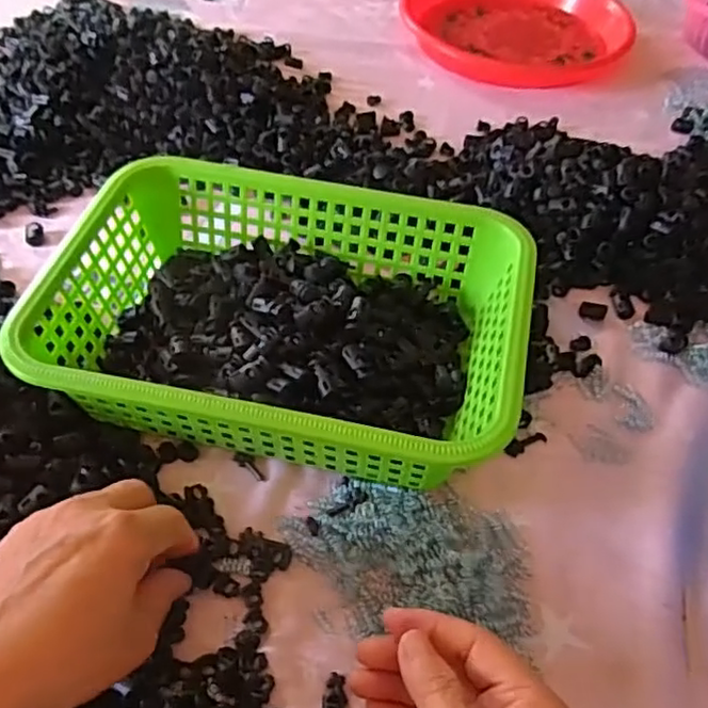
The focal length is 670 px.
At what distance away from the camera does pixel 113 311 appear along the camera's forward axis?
477 millimetres

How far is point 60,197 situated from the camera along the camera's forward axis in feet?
1.962

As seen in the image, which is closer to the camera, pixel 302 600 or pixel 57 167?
pixel 302 600

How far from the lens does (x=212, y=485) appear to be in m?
0.415

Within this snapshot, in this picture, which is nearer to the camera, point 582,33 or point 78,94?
point 78,94

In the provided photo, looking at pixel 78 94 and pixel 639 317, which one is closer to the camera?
pixel 639 317

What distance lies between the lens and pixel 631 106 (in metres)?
0.764

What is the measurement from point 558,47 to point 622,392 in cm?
50.2

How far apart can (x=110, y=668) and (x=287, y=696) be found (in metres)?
0.107

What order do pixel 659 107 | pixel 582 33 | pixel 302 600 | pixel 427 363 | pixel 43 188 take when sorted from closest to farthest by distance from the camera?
1. pixel 302 600
2. pixel 427 363
3. pixel 43 188
4. pixel 659 107
5. pixel 582 33

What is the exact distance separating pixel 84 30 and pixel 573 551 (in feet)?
2.097

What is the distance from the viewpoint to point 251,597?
1.203ft

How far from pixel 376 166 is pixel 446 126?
136 mm

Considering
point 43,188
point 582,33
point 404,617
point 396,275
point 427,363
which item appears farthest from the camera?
point 582,33

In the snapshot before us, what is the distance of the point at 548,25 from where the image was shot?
85.7 cm

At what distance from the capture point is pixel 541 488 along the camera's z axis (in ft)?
1.422

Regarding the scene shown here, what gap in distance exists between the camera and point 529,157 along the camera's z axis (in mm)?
628

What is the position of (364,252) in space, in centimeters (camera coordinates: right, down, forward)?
(0.6, -7.2, 51.9)

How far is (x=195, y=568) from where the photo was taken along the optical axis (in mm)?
374

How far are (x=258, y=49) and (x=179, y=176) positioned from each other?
33.5 centimetres

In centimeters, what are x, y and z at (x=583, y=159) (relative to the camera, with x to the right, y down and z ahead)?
(19.1, -15.8, 61.0)

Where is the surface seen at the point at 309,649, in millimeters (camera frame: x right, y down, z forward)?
(-24, 162, 349)

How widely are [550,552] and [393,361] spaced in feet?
0.511
